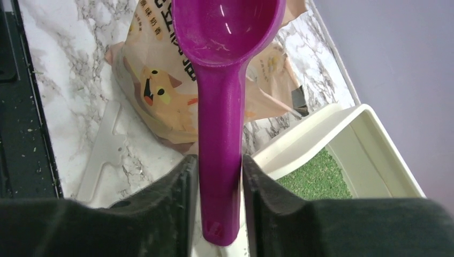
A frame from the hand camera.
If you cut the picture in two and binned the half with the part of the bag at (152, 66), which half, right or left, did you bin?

left

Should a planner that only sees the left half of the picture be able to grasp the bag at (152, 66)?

yes

